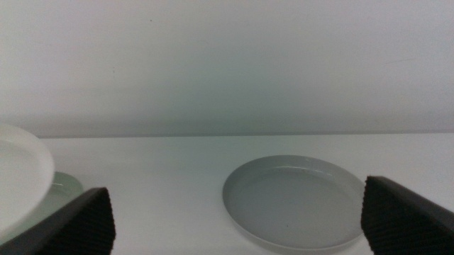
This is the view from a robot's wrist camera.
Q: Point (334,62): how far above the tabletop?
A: Its height is 5.2 inches.
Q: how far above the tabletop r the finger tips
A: The tips are 7.7 inches up.
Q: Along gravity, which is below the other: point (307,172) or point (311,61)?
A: It's point (307,172).
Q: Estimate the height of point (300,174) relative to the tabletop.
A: It's 0.0 inches up.
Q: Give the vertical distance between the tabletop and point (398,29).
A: Its height is 7.6 inches.
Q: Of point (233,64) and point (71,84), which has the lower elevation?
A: It's point (71,84).
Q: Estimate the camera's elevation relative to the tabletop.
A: It's 10.8 inches up.
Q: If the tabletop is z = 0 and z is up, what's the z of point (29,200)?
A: Its height is 2.2 inches.
